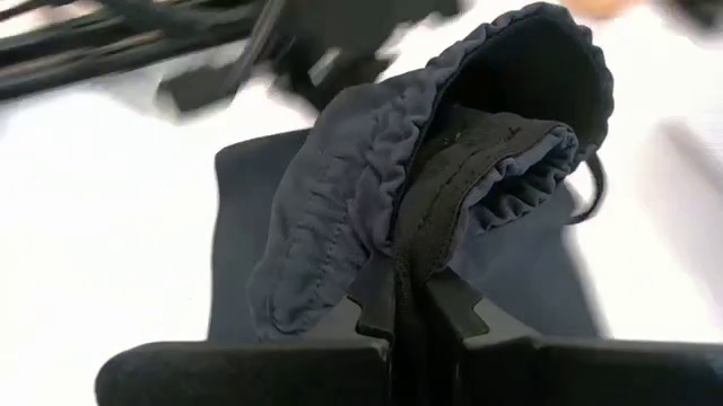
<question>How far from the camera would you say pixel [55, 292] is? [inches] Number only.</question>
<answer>10.4</answer>
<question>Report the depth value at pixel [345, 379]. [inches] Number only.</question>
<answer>1.4</answer>
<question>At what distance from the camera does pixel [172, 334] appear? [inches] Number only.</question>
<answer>9.8</answer>
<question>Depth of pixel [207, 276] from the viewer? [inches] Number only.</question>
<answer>10.6</answer>
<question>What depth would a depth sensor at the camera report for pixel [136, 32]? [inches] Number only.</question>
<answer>14.6</answer>
